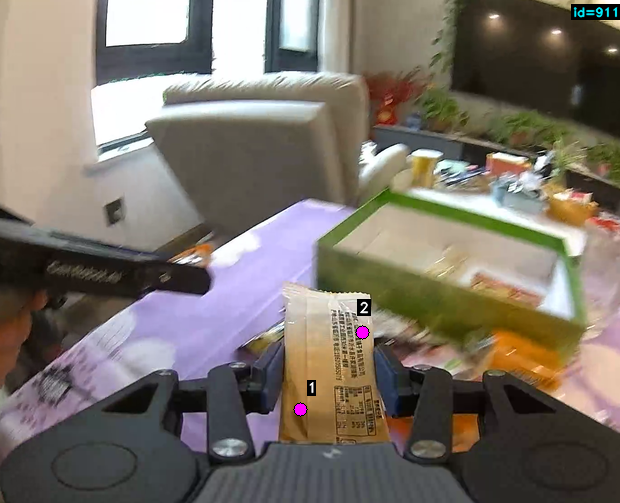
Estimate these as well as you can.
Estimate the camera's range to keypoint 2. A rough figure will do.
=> About 0.12m.
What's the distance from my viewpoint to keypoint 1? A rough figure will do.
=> About 0.11m.
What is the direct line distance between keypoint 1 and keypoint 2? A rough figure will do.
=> About 0.04m.
